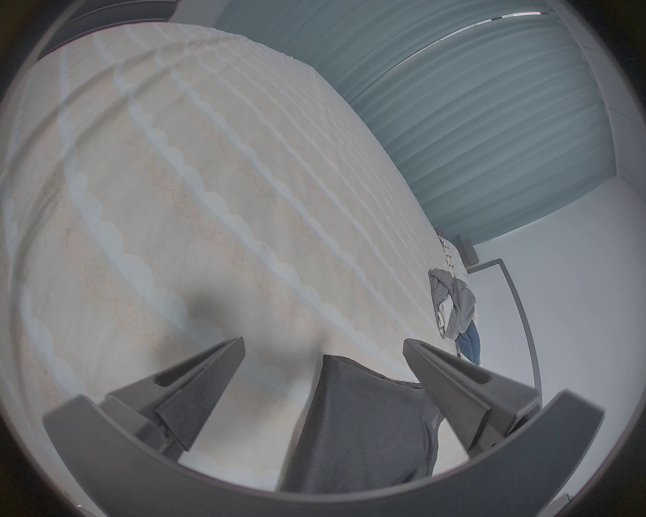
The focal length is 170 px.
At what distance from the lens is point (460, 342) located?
0.569 metres

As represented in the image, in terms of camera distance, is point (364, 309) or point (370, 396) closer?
point (370, 396)

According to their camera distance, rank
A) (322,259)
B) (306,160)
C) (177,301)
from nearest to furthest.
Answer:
1. (177,301)
2. (322,259)
3. (306,160)

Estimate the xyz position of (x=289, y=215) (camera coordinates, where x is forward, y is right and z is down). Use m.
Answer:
(0.176, -0.033, -0.045)

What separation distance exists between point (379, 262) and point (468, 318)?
1.494ft

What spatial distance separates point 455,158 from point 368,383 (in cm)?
155.2

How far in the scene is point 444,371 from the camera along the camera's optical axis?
0.055m

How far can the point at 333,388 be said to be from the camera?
127mm

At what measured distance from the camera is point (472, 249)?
4.447 ft

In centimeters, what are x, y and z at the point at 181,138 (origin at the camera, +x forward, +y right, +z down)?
(11.1, -12.7, -10.9)

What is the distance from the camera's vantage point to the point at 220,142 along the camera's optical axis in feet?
0.462

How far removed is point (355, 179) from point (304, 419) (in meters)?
0.383

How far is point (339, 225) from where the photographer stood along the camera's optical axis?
0.769ft

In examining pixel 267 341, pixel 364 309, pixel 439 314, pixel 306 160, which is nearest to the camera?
pixel 267 341

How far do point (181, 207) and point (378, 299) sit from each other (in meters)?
0.251

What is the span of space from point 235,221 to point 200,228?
30 millimetres

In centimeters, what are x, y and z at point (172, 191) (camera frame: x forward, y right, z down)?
(9.9, -11.1, -5.0)

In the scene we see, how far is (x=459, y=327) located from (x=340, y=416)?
0.505 metres

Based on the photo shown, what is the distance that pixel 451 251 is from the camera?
1.114 meters

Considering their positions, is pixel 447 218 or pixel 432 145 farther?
pixel 447 218

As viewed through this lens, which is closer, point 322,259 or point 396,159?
point 322,259

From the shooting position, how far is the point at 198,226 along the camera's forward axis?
0.356ft

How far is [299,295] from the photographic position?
15.3cm
